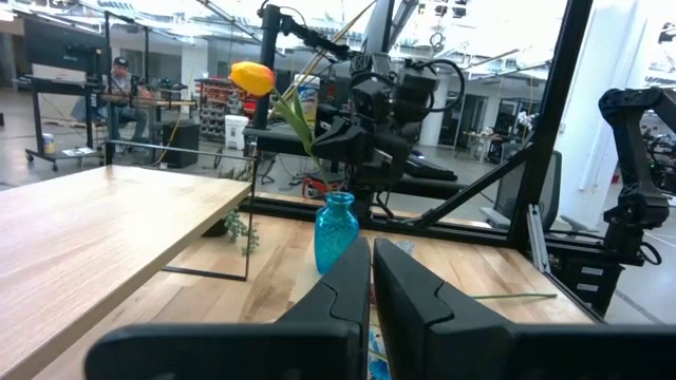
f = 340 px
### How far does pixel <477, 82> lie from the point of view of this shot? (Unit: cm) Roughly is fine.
roughly 396 centimeters

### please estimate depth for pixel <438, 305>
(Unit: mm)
roughly 64 millimeters

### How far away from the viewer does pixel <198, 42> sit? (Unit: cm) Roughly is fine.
roughly 382 centimeters

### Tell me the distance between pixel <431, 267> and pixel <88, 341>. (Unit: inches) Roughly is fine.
roughly 20 inches

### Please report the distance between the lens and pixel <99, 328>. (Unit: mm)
roughly 367 millimeters

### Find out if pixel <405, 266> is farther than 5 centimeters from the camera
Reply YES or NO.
YES

